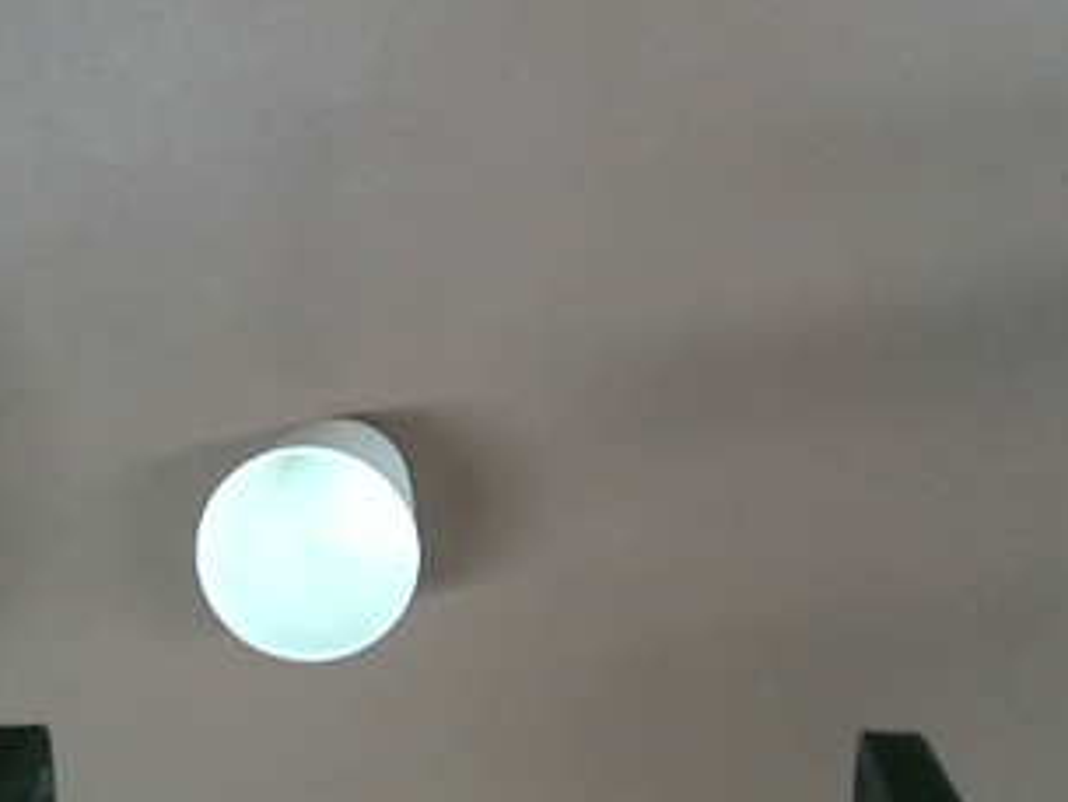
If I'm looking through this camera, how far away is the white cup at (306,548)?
About 47.8 centimeters
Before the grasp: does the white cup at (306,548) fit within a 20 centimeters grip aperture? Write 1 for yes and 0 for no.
1
